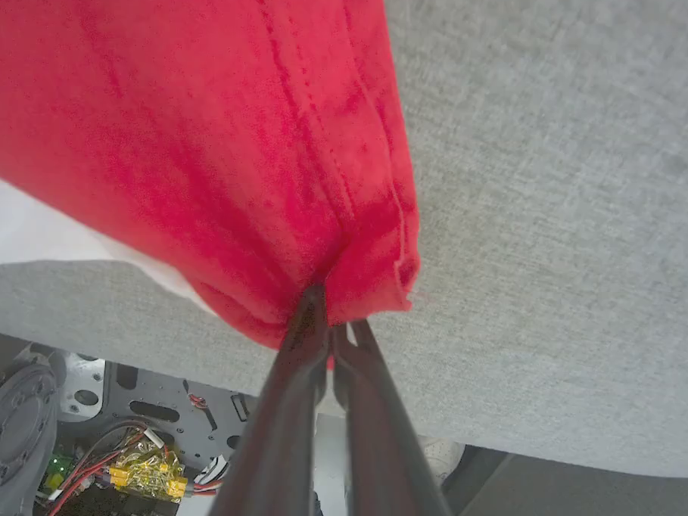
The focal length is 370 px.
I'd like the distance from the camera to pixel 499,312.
12.1 cm

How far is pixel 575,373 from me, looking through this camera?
13.7 cm

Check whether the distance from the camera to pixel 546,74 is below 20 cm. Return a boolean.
true

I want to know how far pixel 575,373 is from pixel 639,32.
10.6 cm

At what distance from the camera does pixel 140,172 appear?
9.0 cm

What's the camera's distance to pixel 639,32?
8.5 cm

